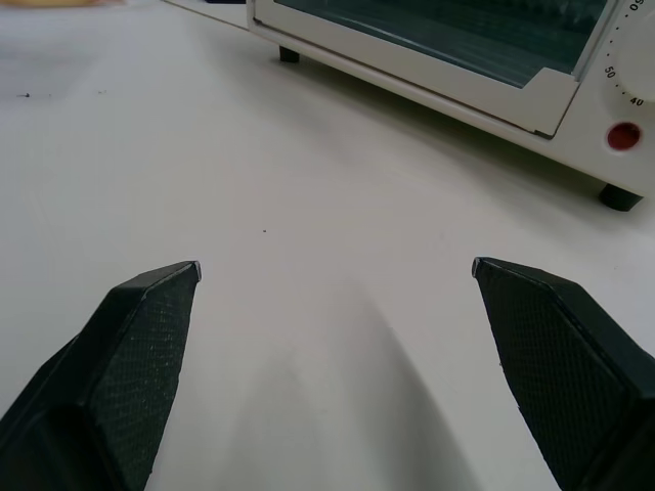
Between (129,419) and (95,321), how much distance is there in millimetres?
17

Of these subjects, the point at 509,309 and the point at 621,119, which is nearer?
the point at 509,309

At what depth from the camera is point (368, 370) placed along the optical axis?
125 millimetres

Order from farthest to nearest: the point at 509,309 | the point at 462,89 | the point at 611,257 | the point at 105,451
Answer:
the point at 462,89 > the point at 611,257 > the point at 509,309 > the point at 105,451

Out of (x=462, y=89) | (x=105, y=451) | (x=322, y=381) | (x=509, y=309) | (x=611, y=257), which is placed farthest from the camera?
(x=462, y=89)

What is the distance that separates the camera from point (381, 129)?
266mm

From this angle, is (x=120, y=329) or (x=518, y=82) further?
(x=518, y=82)

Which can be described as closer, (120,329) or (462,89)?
(120,329)

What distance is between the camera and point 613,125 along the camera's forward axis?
0.618 feet

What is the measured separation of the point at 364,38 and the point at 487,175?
12.5 cm

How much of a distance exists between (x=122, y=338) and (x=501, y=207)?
0.625 feet

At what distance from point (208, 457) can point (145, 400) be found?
0.125ft

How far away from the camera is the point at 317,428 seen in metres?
0.11

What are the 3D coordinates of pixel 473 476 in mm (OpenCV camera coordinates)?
(38, 58, 101)

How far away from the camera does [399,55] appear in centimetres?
25.5

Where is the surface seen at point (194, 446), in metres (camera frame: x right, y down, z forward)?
(-0.032, 0.051, 0.102)

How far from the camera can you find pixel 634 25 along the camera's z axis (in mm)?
167

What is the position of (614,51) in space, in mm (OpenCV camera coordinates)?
(128, -85, 176)

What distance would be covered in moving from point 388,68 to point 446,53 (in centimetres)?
3.8

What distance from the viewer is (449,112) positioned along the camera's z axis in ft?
0.82

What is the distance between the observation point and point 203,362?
0.12 meters

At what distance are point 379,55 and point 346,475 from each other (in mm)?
248

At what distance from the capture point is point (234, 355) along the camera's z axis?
12.5 centimetres
